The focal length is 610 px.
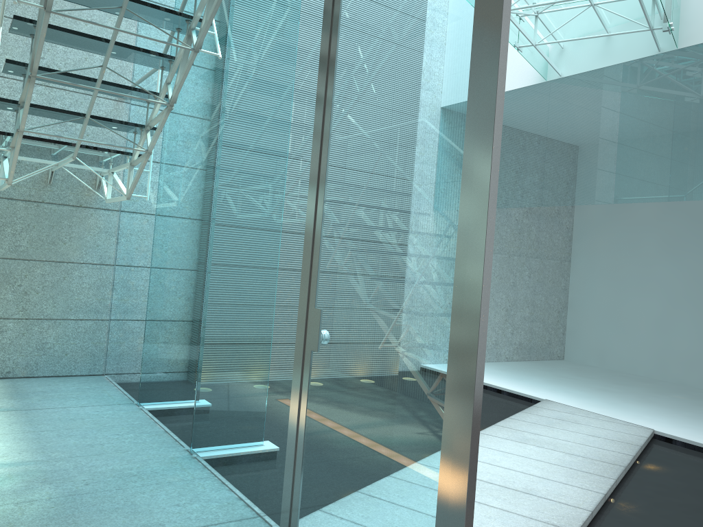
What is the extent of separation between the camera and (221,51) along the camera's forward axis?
3.02m

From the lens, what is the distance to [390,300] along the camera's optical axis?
5.65 feet

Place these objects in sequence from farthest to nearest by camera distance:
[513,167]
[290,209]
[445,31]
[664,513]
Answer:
[513,167]
[664,513]
[290,209]
[445,31]

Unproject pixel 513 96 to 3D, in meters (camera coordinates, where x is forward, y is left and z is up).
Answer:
(5.49, -1.46, 1.32)

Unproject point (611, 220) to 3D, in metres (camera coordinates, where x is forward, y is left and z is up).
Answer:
(7.10, -3.03, 0.25)

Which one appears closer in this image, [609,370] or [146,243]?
[146,243]

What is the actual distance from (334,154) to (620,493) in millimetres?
2289

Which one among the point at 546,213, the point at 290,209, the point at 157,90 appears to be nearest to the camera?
the point at 290,209

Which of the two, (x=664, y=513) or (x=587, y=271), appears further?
(x=587, y=271)

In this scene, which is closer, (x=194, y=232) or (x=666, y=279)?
(x=194, y=232)

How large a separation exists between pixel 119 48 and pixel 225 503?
2183mm

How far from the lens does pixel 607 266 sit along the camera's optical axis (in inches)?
279

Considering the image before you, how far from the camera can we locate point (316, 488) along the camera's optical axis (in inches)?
76.8

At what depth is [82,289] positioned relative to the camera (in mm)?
4368

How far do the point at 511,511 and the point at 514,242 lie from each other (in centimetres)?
472

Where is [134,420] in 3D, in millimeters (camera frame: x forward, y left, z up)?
(3378, 1206, -988)

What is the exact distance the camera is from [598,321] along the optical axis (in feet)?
23.4

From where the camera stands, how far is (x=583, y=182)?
4.80 m

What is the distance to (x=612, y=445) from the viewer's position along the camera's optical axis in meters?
3.66

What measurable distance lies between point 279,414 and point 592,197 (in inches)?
135

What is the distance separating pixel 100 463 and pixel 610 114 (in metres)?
4.15

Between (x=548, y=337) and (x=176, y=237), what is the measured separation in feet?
17.4

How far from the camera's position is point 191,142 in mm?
3284
